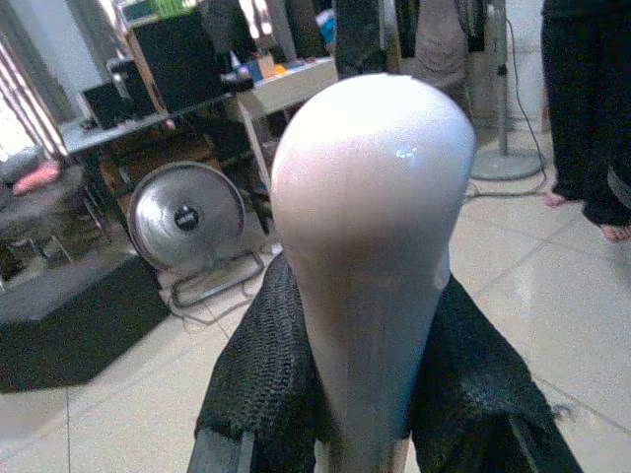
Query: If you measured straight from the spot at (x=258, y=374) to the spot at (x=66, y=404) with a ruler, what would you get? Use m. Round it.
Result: It's about 1.42 metres.
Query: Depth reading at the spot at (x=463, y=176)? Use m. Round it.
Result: Estimated at 0.06 metres.
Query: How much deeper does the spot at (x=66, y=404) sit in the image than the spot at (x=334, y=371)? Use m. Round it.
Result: Around 1.12 metres deeper.
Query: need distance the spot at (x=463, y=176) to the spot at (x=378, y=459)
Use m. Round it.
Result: approx 0.05 metres
